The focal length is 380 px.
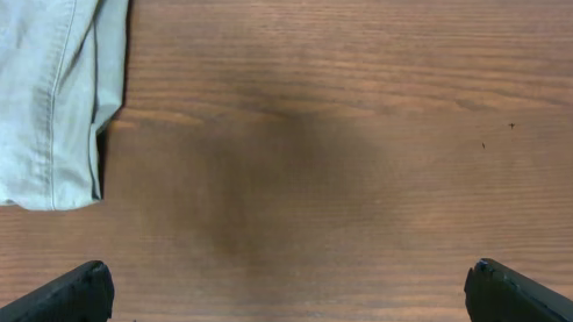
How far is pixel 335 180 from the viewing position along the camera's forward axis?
329 mm

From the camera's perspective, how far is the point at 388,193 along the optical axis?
1.068 ft

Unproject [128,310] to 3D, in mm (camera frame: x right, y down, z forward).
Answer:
(-119, 112, 287)

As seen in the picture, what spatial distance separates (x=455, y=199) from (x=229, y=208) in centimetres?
19.3

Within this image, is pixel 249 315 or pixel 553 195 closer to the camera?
pixel 249 315

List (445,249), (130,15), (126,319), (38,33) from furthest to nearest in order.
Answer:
(130,15) → (38,33) → (445,249) → (126,319)

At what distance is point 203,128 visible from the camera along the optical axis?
1.126ft

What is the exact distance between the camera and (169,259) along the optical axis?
0.989 ft

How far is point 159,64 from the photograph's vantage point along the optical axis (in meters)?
0.37

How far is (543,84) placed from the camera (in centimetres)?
36.9

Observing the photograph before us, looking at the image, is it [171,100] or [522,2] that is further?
[522,2]

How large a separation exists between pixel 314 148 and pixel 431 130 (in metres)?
0.11

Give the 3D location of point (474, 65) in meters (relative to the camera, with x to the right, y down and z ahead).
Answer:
(0.190, -0.096, 0.374)

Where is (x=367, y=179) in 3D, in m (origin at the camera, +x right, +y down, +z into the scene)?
(0.071, 0.016, 0.330)

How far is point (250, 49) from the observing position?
37.5cm

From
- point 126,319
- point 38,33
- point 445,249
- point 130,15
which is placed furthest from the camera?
point 130,15

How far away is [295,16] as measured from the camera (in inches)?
15.38

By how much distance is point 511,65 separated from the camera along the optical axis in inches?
14.81

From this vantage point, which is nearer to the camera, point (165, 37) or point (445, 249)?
point (445, 249)

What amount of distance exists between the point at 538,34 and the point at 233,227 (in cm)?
37.4

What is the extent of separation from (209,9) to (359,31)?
0.521 feet

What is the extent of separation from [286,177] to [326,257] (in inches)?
2.93

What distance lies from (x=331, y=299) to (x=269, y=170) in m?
0.12
